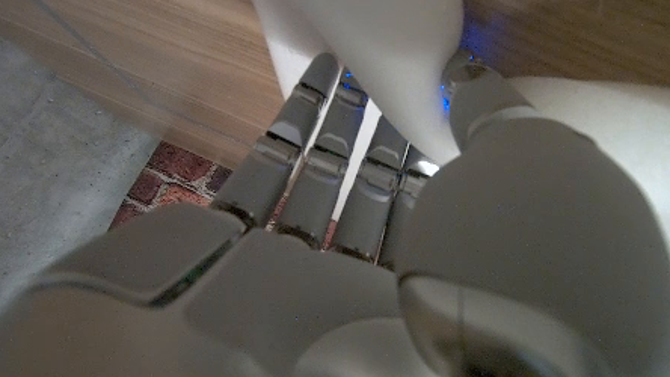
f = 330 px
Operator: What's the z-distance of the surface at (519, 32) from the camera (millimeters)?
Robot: The surface at (519, 32) sits about 93 millimeters away.
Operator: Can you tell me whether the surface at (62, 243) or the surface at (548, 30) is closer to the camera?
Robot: The surface at (548, 30) is closest.
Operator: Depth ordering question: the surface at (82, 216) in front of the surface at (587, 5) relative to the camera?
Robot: No.
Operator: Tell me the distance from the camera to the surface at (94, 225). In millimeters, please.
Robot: About 758 millimeters.
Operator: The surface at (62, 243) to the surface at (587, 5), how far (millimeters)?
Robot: roughly 899 millimeters
